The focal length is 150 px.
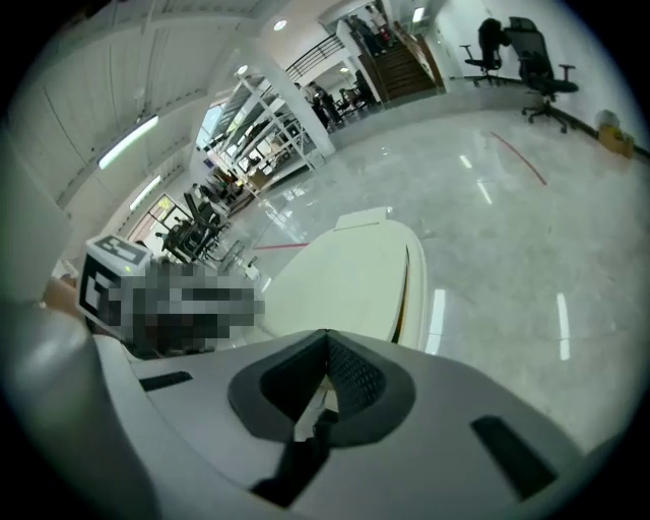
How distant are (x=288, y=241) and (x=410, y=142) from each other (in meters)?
1.579

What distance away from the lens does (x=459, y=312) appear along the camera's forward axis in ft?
1.284

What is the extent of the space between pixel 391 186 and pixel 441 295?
80.6 centimetres

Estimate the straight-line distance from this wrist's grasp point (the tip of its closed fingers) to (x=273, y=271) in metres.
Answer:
1.073

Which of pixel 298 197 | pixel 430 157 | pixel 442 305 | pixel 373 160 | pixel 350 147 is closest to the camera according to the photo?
pixel 442 305

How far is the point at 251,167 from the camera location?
310.8 centimetres

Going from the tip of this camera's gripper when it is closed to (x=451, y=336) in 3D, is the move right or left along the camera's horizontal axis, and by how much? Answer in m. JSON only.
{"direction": "right", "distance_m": 0.396}

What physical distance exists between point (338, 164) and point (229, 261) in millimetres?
1973

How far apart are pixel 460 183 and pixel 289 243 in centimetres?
123.3

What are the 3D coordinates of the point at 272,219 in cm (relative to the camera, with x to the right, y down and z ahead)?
(-67.6, -48.0, 185.1)

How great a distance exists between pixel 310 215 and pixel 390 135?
1.647m

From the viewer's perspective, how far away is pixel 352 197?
113.2cm

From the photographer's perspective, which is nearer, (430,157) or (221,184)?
(430,157)

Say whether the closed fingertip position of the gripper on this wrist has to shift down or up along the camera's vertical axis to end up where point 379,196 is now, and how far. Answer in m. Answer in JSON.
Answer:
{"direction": "up", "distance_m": 0.466}

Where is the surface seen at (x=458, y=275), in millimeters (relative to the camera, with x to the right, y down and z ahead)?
(476, 65, 452)

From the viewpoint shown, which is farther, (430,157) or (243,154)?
(243,154)

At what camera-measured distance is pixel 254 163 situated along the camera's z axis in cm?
308.5

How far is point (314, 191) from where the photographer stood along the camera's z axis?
5.485 ft

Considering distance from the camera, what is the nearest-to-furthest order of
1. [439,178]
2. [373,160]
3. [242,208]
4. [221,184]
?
[439,178] < [373,160] < [242,208] < [221,184]

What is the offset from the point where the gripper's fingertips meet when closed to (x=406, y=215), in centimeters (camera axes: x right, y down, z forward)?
(43.0, -27.4, 63.3)

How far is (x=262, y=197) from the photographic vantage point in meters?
3.350

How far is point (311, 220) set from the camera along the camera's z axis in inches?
49.52

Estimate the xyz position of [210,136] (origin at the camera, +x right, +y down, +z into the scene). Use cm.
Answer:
(-245.6, -258.1, 228.5)

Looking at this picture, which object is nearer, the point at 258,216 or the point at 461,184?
the point at 461,184

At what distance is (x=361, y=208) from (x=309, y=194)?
3.033 feet

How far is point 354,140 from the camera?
221.9 centimetres

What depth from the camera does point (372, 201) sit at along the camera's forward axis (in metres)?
0.971
